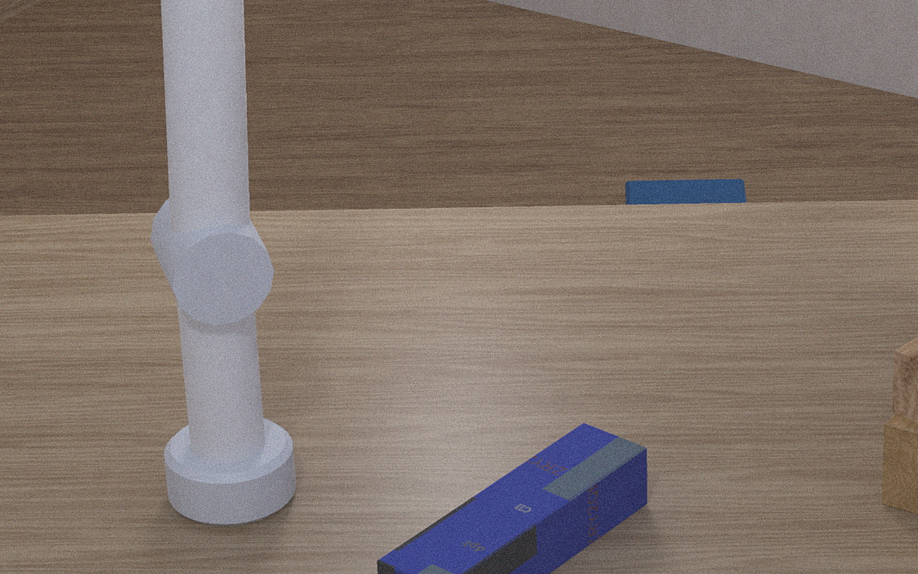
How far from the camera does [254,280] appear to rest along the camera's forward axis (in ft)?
5.25

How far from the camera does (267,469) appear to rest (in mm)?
1657

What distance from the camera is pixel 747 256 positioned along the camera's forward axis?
1.93 m

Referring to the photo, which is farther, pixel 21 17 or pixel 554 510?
pixel 21 17

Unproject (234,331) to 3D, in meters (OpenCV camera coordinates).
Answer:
(-0.124, 0.024, 1.623)

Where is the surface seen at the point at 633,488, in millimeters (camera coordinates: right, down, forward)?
(99, 114, 1653)

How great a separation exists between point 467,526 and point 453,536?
12 mm

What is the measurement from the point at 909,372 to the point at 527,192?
249.3 cm

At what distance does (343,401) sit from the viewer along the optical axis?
178.4 cm

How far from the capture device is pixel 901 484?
1.65m

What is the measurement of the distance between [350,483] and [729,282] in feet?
1.09

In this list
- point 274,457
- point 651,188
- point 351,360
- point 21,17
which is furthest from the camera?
point 21,17

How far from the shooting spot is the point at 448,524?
158.8 centimetres

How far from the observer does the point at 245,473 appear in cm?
165.1

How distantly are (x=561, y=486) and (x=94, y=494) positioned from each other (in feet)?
0.92

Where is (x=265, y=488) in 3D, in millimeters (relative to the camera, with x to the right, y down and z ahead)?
(-110, 114, 1658)

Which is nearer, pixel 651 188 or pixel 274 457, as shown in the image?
pixel 274 457

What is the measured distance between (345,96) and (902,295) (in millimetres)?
2593

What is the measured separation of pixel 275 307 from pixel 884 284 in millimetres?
393

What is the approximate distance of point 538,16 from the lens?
15.253 feet

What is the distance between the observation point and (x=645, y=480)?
1.66m

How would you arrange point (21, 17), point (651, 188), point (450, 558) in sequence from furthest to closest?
point (21, 17) > point (651, 188) > point (450, 558)

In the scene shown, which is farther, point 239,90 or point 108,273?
point 108,273
